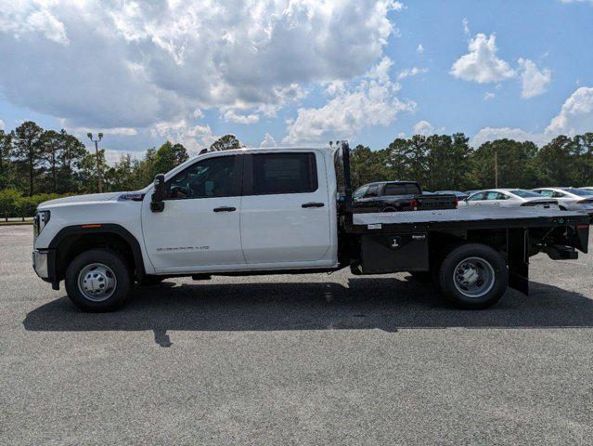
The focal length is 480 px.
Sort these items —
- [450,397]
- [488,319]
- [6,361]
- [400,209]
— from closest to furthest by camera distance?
[450,397] < [6,361] < [488,319] < [400,209]

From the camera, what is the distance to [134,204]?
6160mm

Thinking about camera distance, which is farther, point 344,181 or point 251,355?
point 344,181

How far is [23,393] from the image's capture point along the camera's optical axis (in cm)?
377

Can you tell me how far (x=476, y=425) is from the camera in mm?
3160

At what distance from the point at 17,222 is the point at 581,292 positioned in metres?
32.2

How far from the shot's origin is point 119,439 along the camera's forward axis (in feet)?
10.0

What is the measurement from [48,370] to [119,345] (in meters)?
0.77

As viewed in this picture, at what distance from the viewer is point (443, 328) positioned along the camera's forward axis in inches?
209

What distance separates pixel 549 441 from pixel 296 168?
4.16 metres

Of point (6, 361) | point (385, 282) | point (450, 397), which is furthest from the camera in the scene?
point (385, 282)

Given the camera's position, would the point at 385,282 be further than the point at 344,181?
Yes

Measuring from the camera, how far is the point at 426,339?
16.1 ft

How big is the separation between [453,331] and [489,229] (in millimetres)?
1638

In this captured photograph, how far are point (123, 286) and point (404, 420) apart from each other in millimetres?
4152

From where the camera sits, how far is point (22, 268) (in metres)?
9.91

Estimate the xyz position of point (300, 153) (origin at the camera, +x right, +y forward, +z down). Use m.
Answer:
(0.05, 6.28, -0.90)

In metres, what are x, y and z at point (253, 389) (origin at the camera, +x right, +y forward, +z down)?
(-0.33, 3.76, 1.31)

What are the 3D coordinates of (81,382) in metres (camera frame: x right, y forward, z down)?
(-1.78, 3.97, 1.32)

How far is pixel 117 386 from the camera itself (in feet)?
12.7

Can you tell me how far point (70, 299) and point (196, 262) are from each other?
1.92 metres

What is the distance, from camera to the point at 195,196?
20.1 feet

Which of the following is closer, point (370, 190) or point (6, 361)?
point (6, 361)
